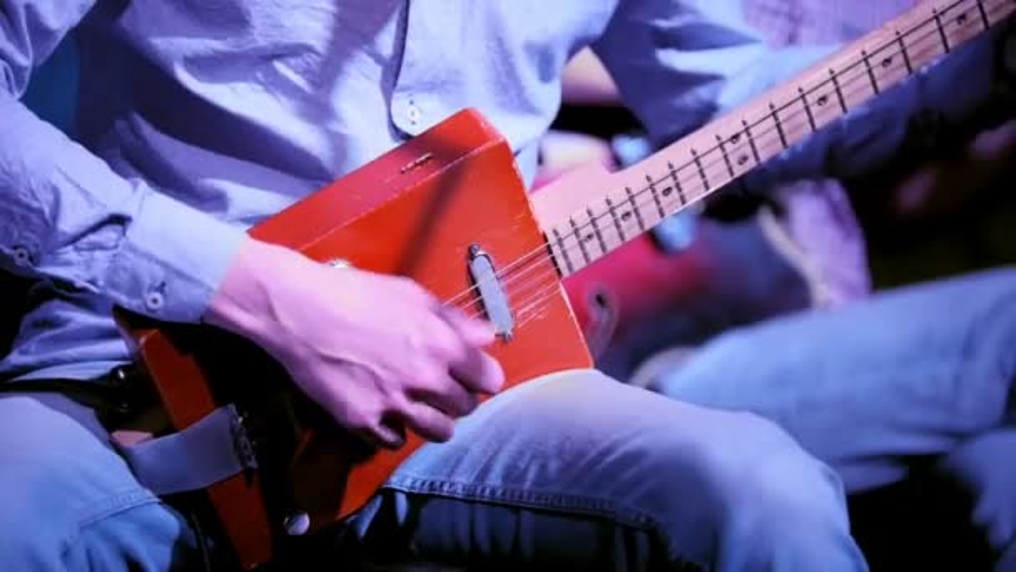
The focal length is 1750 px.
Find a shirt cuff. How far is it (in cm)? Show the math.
Position in the image: (171, 260)
Endpoints: (119, 305), (221, 221)
Apparent span = √((221 - 119)² + (305 - 221)²) = 132 px
Physical span ≈ 9.5 cm
Depth = focal length · physical span / apparent span = 1750 · 9.5 / 132 = 125.9 cm
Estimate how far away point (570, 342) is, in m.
1.401
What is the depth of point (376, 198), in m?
1.324
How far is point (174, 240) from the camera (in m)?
1.267
